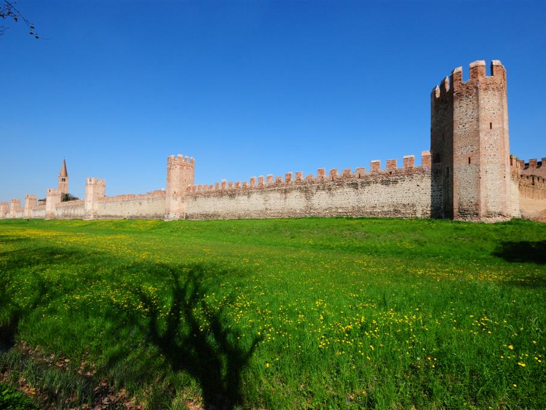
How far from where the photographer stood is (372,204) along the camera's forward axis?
26627 mm

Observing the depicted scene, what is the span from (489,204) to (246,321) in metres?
21.5

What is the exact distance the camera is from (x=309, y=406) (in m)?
3.67

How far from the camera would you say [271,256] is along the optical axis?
13889 millimetres

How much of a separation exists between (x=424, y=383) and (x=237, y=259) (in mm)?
9244

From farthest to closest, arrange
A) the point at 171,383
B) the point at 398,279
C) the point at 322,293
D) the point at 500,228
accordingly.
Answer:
the point at 500,228, the point at 398,279, the point at 322,293, the point at 171,383

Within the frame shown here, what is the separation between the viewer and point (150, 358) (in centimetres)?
486

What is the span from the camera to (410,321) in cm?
541

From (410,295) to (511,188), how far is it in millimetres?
20548

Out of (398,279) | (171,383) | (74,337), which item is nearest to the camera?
(171,383)

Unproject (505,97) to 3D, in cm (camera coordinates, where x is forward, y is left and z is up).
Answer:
(2165, -1667, 767)

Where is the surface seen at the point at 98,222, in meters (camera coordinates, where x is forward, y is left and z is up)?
(43.53, 24.93, -2.57)

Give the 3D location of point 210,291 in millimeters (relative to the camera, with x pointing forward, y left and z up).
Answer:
(7483, 1524, -2132)

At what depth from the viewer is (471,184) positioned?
21.1 m

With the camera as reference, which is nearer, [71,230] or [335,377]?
[335,377]

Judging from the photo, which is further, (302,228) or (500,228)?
(302,228)

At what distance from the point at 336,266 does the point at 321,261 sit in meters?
1.30

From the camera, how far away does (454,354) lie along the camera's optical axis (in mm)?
4294

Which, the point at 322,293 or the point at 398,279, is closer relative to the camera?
the point at 322,293

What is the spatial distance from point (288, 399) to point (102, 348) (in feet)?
11.3

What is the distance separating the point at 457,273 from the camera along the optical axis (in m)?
10.0

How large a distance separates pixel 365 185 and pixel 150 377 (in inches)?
987

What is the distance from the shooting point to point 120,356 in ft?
16.5
